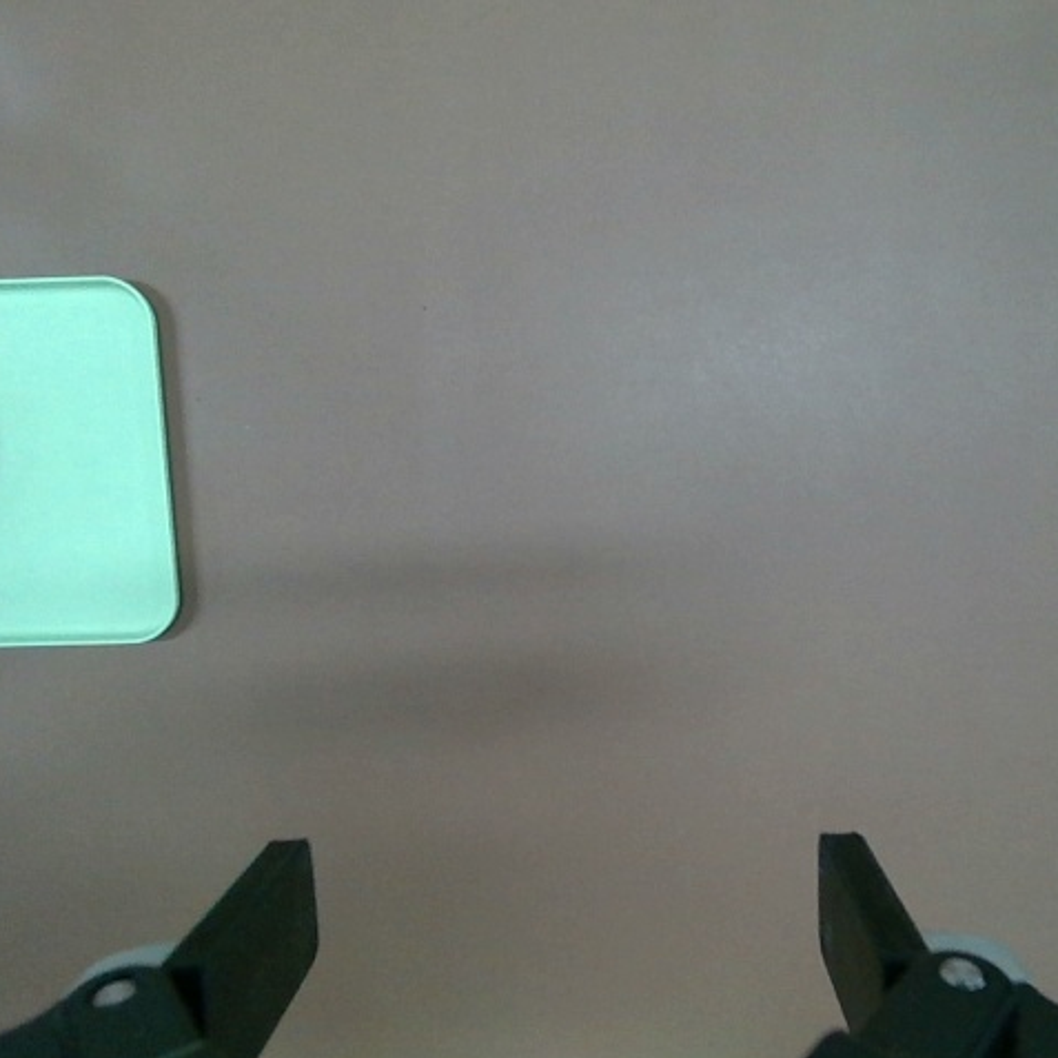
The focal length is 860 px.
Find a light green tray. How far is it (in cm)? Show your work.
Pixel: (45, 544)
Edges: (34, 279), (45, 643)
Size in the image = √((45 - 34)² + (643 - 279)²) = 364 px
Physical size ≈ 26.7 cm
Depth = focal length · physical size / size in the image = 860 · 26.7 / 364 = 63.1 cm
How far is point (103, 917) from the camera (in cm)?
67.1
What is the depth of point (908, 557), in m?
0.628
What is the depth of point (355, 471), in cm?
62.7
